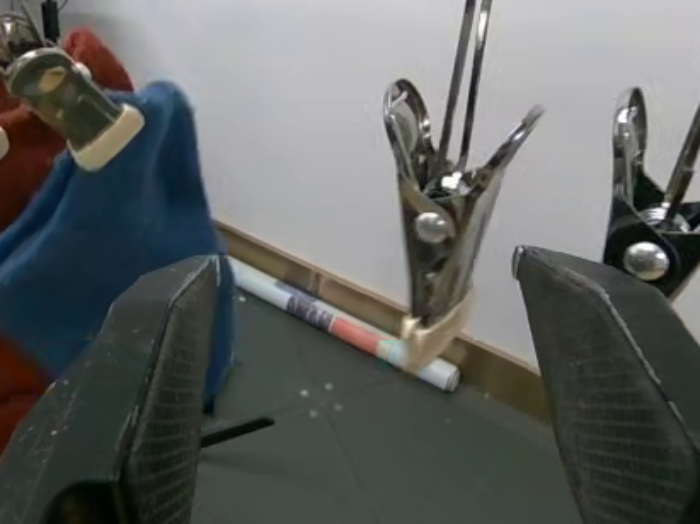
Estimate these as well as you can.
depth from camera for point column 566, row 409 Estimated at 9.1 cm.
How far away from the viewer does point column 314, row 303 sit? Somewhere near 149.3 cm.
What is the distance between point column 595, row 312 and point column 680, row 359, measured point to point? I'd say 1.2 cm.
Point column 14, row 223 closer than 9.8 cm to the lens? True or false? false
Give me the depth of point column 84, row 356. Estimated at 7.4 cm.
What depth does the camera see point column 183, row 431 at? Roughly 7.8 cm.
